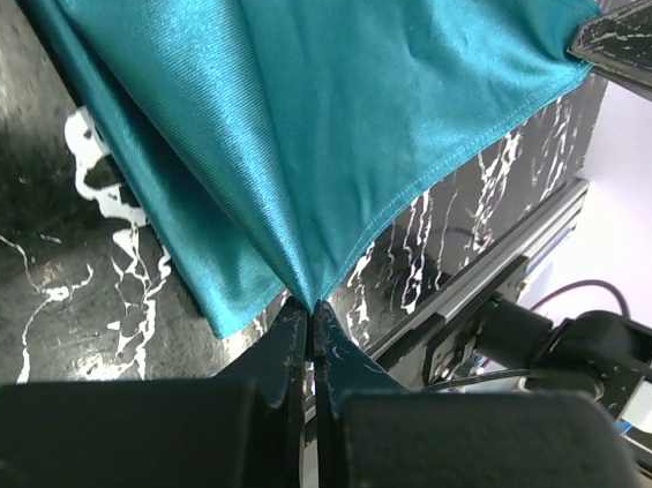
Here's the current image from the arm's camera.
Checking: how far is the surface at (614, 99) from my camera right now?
approx. 55.7 centimetres

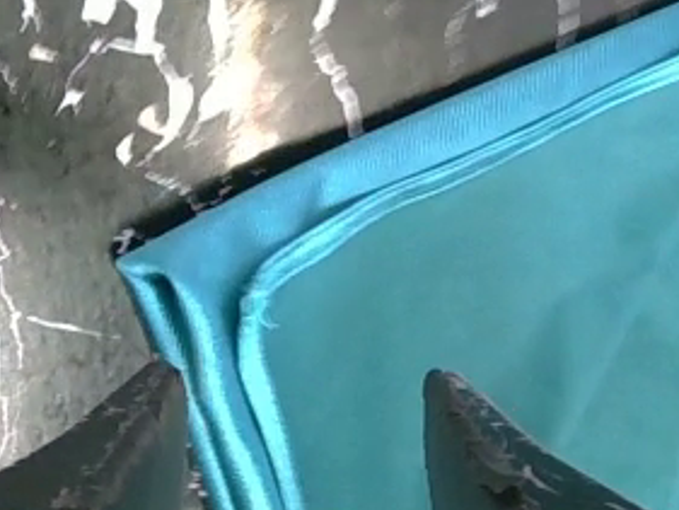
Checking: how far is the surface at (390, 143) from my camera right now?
approx. 23.0 centimetres

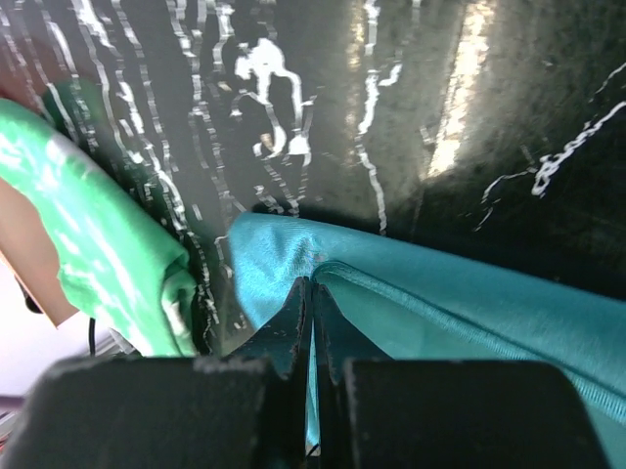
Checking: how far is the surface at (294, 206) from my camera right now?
approx. 15.7 centimetres

